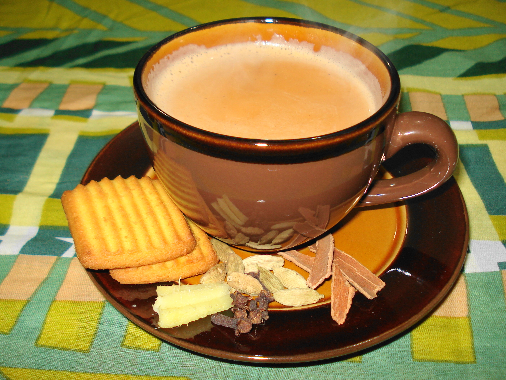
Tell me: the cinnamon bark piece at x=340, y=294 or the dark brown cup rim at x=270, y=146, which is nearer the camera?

the dark brown cup rim

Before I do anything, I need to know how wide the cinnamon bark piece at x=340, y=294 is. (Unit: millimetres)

roughly 9 millimetres

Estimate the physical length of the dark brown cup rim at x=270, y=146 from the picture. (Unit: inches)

roughly 3.2 inches

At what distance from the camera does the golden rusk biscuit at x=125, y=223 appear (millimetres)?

roughly 232 millimetres

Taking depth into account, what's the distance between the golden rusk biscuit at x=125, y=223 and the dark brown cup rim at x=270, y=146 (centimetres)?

roughly 8.6 centimetres

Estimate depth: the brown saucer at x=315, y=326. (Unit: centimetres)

roughly 20.4 centimetres

